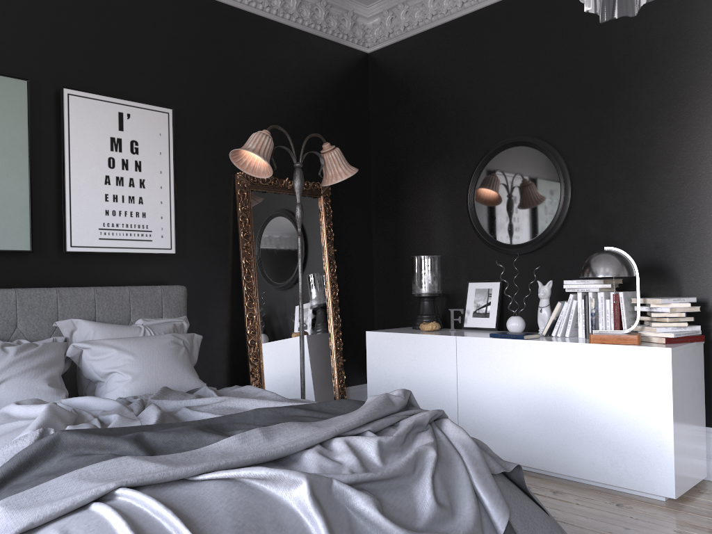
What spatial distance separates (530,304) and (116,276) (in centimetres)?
305

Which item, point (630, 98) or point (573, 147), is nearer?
point (630, 98)

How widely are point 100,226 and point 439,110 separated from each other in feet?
9.74

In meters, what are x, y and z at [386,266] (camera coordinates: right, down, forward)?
(0.29, -0.12, 5.86)

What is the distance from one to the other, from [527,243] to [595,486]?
1828mm

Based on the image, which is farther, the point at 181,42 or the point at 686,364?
the point at 181,42

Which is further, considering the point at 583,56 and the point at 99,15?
the point at 583,56

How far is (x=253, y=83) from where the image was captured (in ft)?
16.6

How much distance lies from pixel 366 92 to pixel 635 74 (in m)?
2.57

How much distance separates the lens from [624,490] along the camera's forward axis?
12.1ft

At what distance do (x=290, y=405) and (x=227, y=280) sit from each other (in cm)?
211

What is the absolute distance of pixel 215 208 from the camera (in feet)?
15.7

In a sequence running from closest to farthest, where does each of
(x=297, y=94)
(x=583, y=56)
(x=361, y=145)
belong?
(x=583, y=56) < (x=297, y=94) < (x=361, y=145)

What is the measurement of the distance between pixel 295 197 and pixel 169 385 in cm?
222

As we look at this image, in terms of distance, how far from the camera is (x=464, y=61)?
5196 mm

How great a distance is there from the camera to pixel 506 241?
4.89 metres

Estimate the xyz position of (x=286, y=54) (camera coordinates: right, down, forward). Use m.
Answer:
(-0.60, -1.93, 5.30)

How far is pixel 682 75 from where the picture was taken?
3979mm

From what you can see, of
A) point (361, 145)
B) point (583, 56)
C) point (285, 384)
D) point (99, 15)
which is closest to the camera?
point (99, 15)

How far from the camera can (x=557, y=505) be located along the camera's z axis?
3499 mm

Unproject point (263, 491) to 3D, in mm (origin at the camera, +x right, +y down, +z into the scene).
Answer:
(-294, 673, 1950)

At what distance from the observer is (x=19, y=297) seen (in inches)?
144

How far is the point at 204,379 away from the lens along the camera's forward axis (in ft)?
15.4
